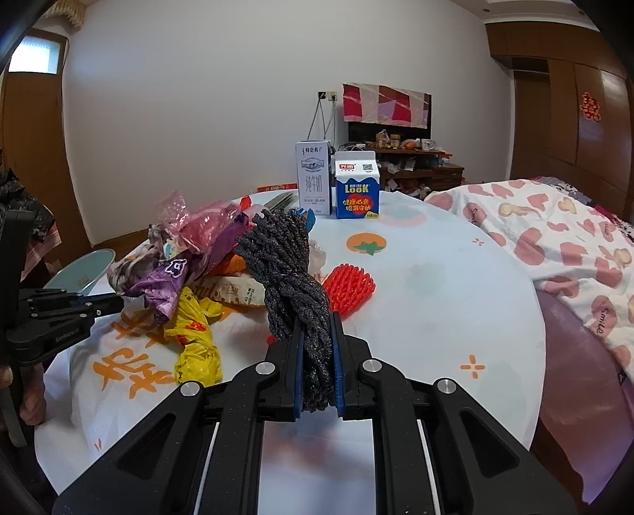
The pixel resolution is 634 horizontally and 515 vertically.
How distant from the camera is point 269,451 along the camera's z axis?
0.104 m

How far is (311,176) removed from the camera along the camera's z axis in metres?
0.402

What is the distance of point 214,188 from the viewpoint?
2.001 m

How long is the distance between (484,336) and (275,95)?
219.2 centimetres

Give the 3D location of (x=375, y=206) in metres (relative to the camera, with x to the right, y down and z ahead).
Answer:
(0.104, -0.089, 0.399)

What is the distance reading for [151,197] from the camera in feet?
6.031

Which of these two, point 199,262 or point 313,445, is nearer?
point 313,445

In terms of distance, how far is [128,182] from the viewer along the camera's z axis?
5.517 ft

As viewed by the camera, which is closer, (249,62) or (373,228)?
(373,228)

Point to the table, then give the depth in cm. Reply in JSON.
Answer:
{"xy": [436, 285], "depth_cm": 23.2}

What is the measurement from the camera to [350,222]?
394 millimetres

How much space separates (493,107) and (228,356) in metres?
4.056

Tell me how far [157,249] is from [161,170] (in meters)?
2.115

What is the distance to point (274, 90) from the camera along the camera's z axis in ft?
5.572

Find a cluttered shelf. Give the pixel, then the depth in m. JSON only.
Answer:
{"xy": [408, 158], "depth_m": 1.997}

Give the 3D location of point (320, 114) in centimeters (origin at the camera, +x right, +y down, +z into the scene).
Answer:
(6.6, -129.3, 191.3)

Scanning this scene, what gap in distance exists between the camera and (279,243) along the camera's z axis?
0.143 meters

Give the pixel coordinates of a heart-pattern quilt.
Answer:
[555,234]

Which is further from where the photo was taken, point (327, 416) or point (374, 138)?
point (374, 138)

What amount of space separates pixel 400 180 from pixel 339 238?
76.44 inches
